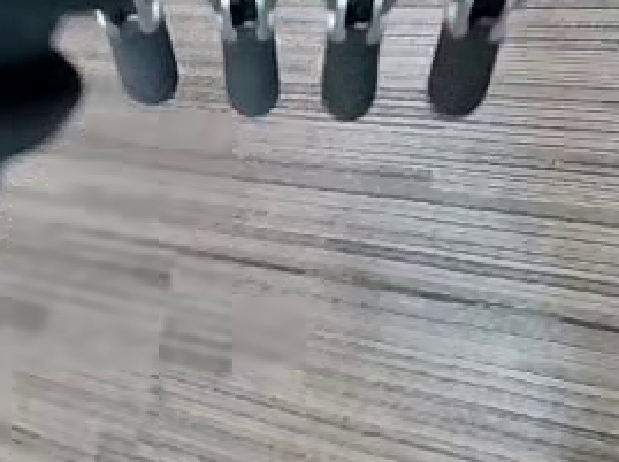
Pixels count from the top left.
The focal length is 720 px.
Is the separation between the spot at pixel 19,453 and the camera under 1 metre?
Yes.
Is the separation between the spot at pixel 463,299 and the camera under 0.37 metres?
No.
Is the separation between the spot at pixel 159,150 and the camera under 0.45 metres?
No.
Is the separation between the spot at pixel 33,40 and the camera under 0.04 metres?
No.
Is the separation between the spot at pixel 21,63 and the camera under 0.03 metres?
No.
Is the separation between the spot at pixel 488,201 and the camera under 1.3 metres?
Yes.
